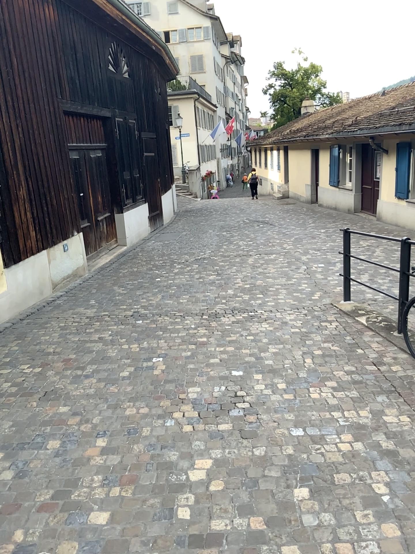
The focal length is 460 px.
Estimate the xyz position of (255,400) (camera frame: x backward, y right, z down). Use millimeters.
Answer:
(-3475, 366, 975)

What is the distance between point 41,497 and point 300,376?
85.8 inches

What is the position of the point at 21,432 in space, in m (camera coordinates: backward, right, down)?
(-3.19, -1.28, 1.12)

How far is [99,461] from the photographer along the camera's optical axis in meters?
2.81

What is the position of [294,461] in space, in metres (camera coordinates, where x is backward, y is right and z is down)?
(-2.69, 0.51, 1.11)

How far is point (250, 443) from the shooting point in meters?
2.90

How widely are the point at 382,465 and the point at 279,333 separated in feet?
7.70

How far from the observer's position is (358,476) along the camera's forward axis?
2.52 metres

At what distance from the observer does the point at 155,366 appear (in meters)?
4.23

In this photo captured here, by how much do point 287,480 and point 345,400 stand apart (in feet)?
3.49

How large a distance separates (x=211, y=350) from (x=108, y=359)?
3.31ft

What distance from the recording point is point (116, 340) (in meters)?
4.99

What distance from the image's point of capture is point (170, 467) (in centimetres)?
269

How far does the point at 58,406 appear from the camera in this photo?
3539 mm

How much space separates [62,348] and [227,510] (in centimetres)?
301

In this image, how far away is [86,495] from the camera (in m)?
2.48

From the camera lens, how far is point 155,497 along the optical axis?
96.0 inches
